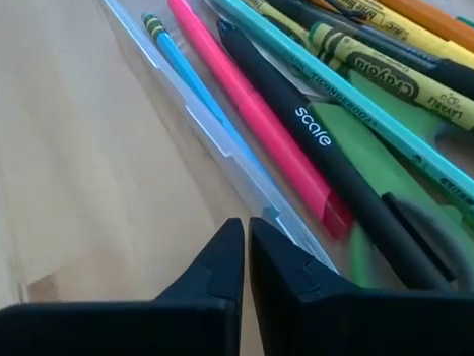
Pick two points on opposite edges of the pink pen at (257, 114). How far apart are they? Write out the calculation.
Physical span ~ 1.2 cm
Edge pixels: (246, 124), (268, 106)
Apparent span = sqrt((268 - 246)**2 + (124 - 106)**2) = 28 px
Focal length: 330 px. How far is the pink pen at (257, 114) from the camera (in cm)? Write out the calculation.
Depth = focal length * physical span / apparent span = 330 * 1.2 / 28 = 14.1 cm
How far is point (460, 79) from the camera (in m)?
0.13
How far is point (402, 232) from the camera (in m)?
0.11
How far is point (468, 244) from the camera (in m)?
0.11
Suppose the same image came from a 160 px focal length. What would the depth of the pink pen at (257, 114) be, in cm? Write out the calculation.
Depth = focal length * physical span / apparent span = 160 * 1.2 / 28 = 6.9 cm
